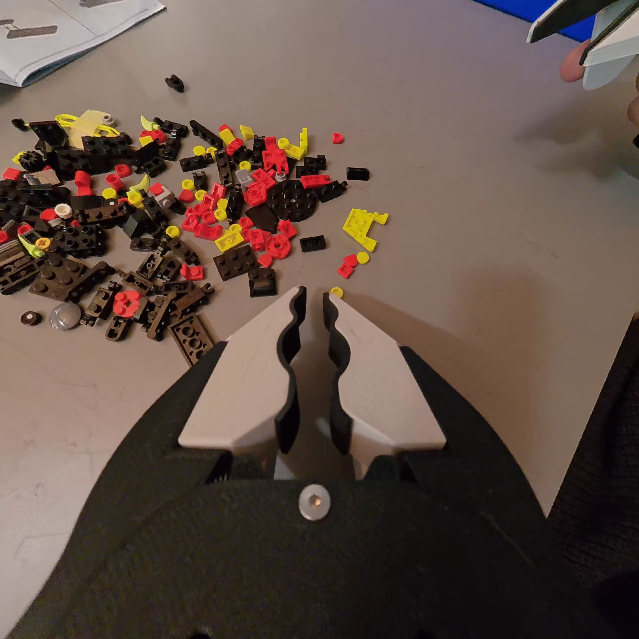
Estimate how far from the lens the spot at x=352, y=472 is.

0.140m

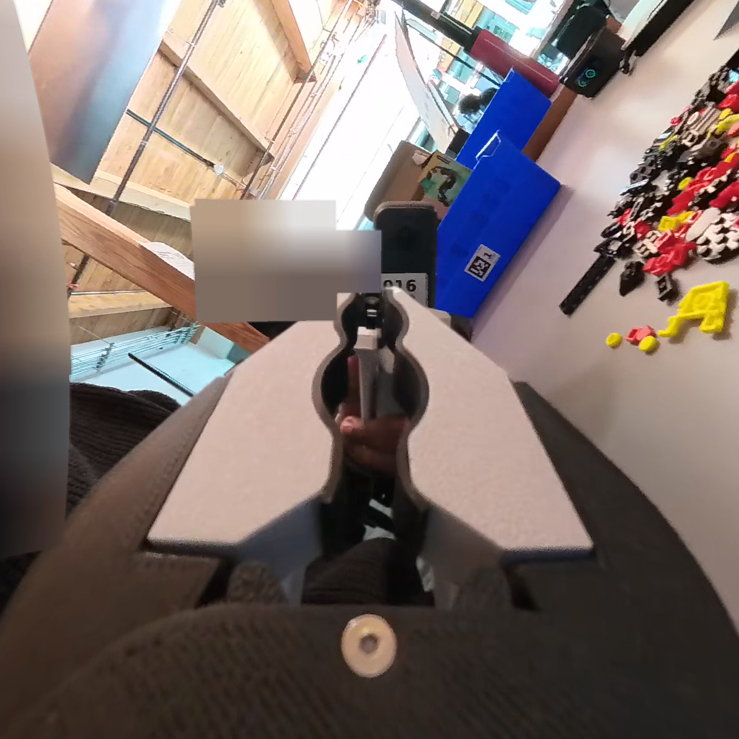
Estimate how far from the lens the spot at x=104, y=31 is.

2.114m

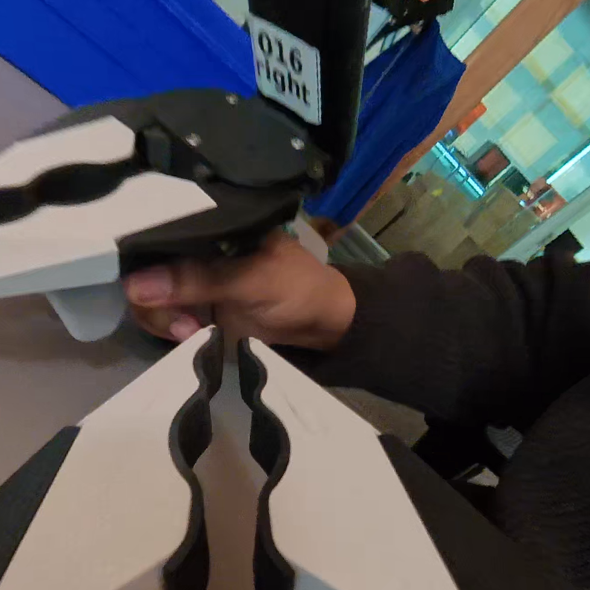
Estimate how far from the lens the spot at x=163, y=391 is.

0.102m

